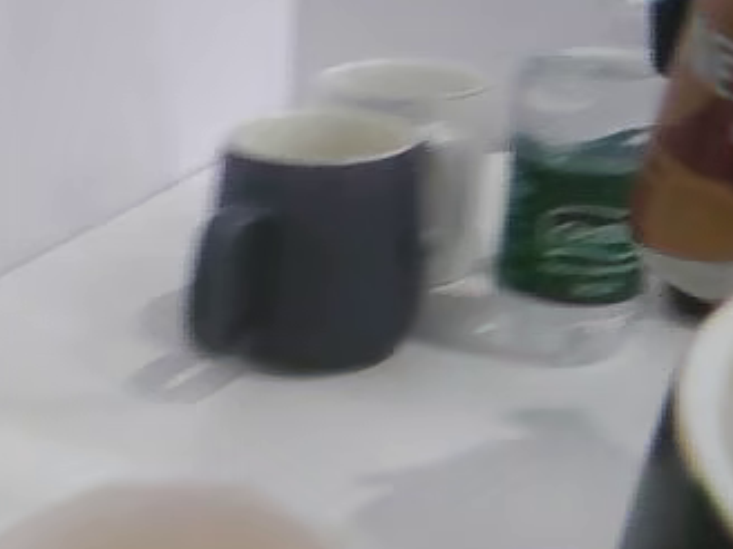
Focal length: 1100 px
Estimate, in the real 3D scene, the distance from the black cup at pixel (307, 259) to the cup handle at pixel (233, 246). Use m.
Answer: approximately 0.033 meters
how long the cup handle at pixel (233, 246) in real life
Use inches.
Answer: approximately 2.1 inches
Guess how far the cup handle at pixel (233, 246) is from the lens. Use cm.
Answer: approximately 39.2 centimeters
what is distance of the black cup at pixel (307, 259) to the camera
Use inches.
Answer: approximately 16.1 inches
